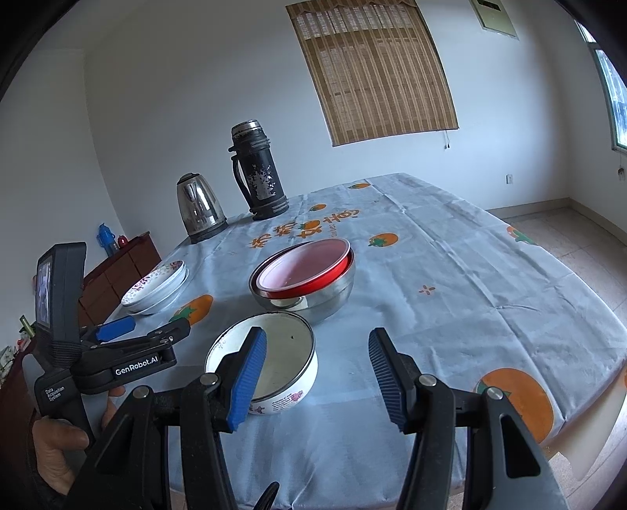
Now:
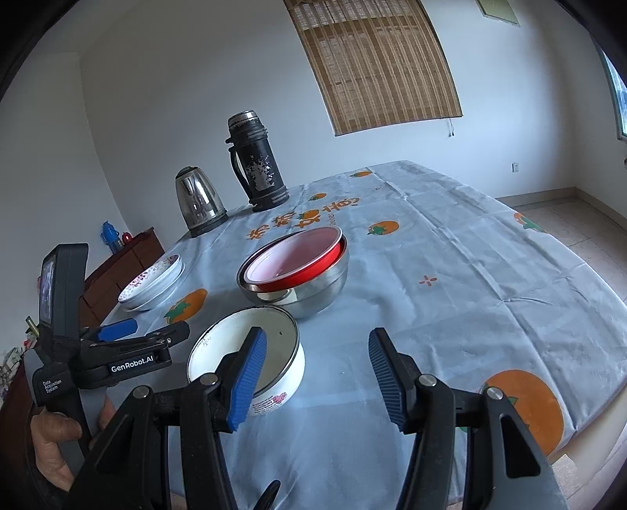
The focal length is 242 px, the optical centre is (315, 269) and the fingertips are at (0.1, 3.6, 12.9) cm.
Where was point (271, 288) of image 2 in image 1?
[284, 295]
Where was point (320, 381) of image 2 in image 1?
[332, 380]
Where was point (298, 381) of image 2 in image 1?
[312, 380]
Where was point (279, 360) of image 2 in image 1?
[296, 362]
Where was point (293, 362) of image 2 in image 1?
[310, 364]
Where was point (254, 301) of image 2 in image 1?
[267, 307]
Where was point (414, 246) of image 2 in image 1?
[413, 257]
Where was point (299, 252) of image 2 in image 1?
[309, 262]
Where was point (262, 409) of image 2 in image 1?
[281, 406]
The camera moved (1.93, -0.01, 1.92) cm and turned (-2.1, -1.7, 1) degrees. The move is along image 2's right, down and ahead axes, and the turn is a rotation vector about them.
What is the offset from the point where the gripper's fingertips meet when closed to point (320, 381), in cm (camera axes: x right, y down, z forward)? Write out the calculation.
Match in image 1: (332, 380)
Lens distortion: small
With the camera's turn undone = (332, 380) rotated by (2.1, 1.7, -1) degrees = (341, 369)
Parallax in x = 341 - 320 = 21 px
Pixels from centre = 341 - 315 = 26 px
Depth = (focal length * move right - pixels from centre * move ahead) / parallax = (242 * 1.93 - 26 * 1.92) / 21 = (467.06 - 49.92) / 21 = 417.14 / 21 = 19.9 cm
Right of the camera ≈ 0.4 cm
Down from the camera ≈ 9.9 cm
From the fingertips = (right, down, depth) - fingertips = (0.4, 9.9, 19.9) - (0.1, 3.6, 12.9) = (0.3, 6.3, 7.0) cm
If I closed now, would that point be between the fingertips? no
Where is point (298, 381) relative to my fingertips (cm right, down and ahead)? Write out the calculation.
Match in image 1: (312, 380)
Lens distortion: too large to triangulate
Estimated depth ≈ 17.3 cm
Right of the camera ≈ -1.4 cm
Down from the camera ≈ 8.6 cm
From the fingertips = (right, down, depth) - fingertips = (-1.4, 8.6, 17.3) - (0.1, 3.6, 12.9) = (-1.5, 5.0, 4.4) cm
If I closed now, would that point be between the fingertips? no
